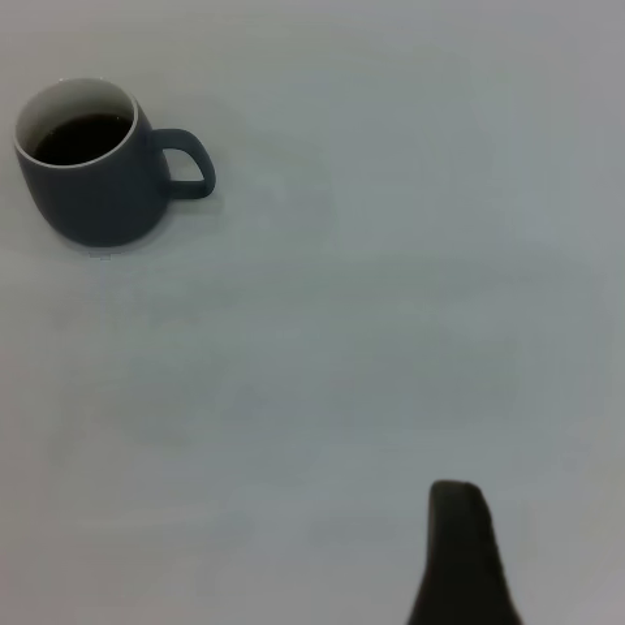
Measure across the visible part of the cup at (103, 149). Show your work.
Actual size ≈ 11.9 cm
Opposite edges: (60, 81), (153, 228)
Size in the image = sqrt((153 - 60)^2 + (228 - 81)^2) = 174 px
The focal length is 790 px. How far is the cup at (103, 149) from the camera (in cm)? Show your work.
Depth = focal length * actual size / size in the image = 790 * 11.9 / 174 = 54.0 cm
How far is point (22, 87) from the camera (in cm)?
64.6
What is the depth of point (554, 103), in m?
0.64
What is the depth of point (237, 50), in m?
0.67
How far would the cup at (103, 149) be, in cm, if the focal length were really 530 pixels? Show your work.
Depth = focal length * actual size / size in the image = 530 * 11.9 / 174 = 36.2 cm
